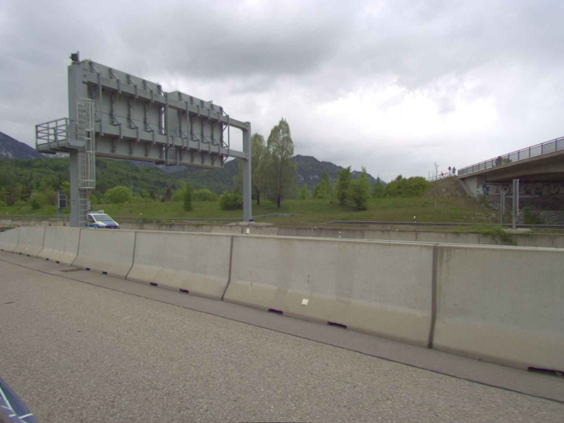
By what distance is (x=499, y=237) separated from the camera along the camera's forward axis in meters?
20.7

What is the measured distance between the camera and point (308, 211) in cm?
5777

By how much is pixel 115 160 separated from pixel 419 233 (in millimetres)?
19769

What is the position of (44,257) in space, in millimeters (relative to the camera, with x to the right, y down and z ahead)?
(-8341, 1582, 12236)

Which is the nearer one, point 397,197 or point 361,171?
point 397,197

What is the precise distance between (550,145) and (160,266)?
139ft

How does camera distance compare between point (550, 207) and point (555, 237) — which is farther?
point (550, 207)

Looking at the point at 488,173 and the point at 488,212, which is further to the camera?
the point at 488,173

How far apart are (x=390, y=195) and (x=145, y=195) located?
50.7 meters

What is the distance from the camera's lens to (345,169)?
5892 cm

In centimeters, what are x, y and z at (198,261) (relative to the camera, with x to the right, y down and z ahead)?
(-164, 96, 685)

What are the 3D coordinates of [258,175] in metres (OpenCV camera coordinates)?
(-3.96, -5.83, 58.81)

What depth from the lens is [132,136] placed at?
67.0 ft

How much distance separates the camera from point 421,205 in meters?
57.2

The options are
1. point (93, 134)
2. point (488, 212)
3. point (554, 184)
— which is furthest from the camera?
point (554, 184)

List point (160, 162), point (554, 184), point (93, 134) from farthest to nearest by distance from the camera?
point (554, 184) → point (160, 162) → point (93, 134)

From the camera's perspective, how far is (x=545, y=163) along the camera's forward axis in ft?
134

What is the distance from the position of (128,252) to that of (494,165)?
53810 millimetres

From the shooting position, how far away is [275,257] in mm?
5632

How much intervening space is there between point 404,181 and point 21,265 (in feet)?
210

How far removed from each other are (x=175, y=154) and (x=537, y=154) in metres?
38.2

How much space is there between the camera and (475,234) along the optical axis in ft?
70.0

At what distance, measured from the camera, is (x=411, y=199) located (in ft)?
199
